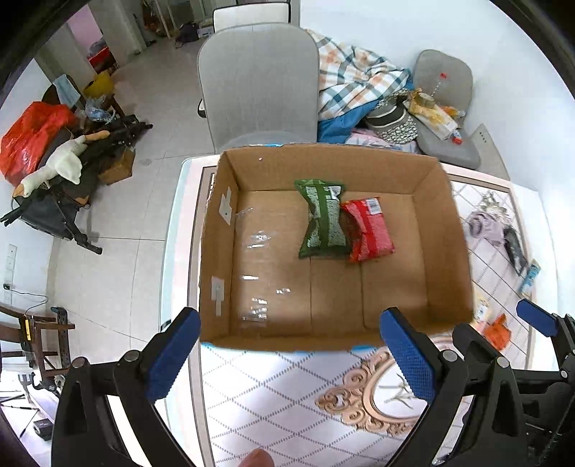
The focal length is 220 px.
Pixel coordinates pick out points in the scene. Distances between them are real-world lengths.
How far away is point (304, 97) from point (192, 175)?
18.43 inches

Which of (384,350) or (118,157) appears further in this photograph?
(118,157)

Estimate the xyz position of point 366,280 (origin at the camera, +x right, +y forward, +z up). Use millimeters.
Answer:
(118, 318, -54)

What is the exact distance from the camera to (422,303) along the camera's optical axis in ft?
0.997

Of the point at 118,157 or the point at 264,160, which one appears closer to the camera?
the point at 264,160

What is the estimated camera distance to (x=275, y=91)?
0.581 m

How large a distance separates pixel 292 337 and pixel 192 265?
0.197 meters

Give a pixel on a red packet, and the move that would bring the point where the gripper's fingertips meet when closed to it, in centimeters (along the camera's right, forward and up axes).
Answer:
[368,230], offset (11.7, 17.8, 5.6)

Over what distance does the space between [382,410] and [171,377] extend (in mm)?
357

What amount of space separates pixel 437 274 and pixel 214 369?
37.8 cm

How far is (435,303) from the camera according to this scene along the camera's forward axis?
0.283m

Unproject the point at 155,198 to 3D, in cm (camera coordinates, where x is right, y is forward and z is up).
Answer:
(-83.4, 117.4, 28.5)

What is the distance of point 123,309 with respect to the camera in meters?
0.987

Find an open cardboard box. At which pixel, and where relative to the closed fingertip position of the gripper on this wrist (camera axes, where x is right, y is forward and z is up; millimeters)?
[444,230], offset (233, 139, 56)

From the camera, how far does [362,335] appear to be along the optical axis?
10.65 inches

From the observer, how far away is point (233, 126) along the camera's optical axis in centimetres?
69.4

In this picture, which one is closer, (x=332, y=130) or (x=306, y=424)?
(x=306, y=424)

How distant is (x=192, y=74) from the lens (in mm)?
1592

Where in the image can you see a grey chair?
(256, 90)

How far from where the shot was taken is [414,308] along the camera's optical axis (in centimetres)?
30.2

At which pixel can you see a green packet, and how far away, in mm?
(323,222), 299 mm
